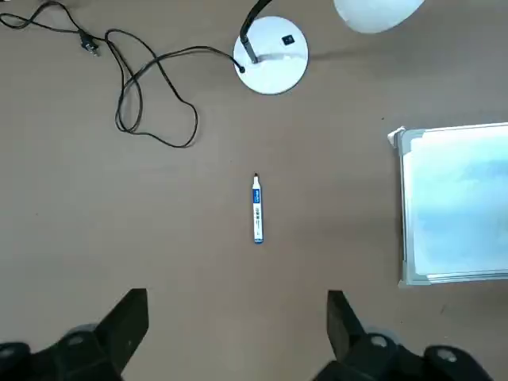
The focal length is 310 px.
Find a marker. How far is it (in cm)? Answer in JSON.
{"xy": [256, 207], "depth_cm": 60.0}
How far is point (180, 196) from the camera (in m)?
0.614
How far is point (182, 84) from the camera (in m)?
0.596
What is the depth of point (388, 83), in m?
0.573
